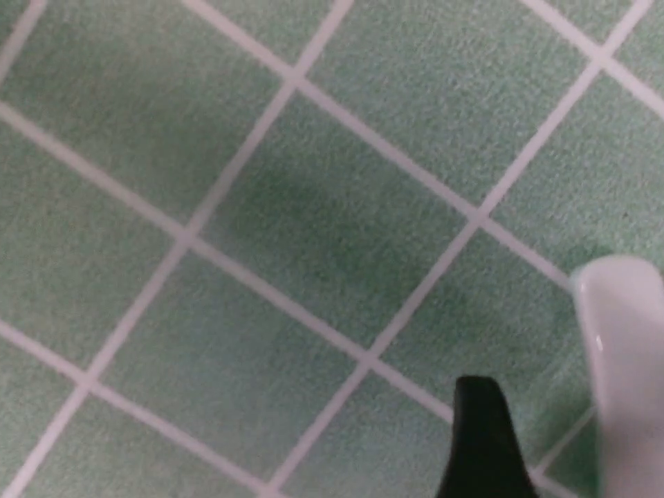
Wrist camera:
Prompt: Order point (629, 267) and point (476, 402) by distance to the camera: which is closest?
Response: point (476, 402)

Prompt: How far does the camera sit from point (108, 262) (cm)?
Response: 13.4 centimeters

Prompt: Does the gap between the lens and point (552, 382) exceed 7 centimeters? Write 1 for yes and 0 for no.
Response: 1

